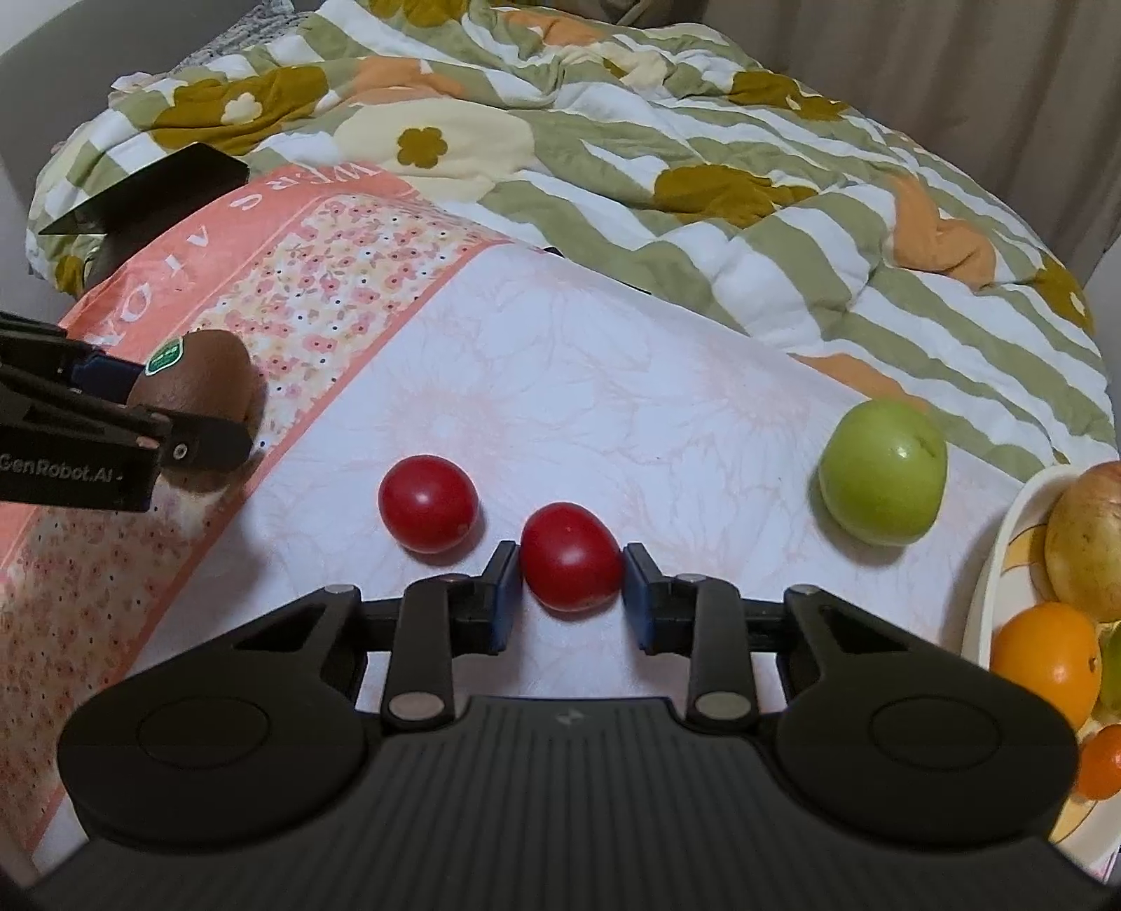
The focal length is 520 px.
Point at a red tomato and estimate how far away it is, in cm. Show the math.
Location: (426, 497)
Endpoints: (406, 458), (450, 547)
Apparent size = √((450 − 406)² + (547 − 458)²) = 99 px
True size ≈ 3.2 cm
Distance = focal length × true size / apparent size = 520 × 3.2 / 99 = 16.8 cm
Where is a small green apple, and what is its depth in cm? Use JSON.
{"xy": [881, 472], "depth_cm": 15.2}
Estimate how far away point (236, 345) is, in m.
0.173
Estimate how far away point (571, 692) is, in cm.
14.9
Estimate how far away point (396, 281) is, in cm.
23.0
